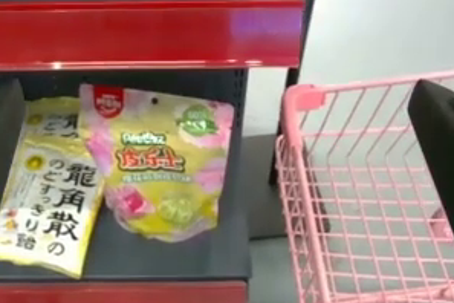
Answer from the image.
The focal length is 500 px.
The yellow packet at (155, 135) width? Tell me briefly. 0.15 m, roughly.
